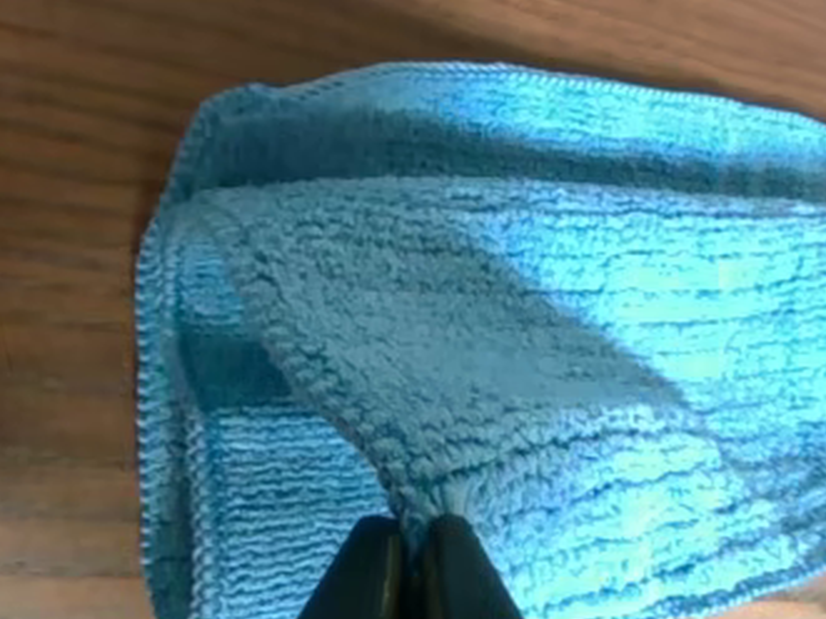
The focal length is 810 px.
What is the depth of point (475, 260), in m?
0.15
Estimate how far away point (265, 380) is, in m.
0.14
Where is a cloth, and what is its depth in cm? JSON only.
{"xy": [662, 328], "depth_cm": 18.3}
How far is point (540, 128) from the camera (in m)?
0.18
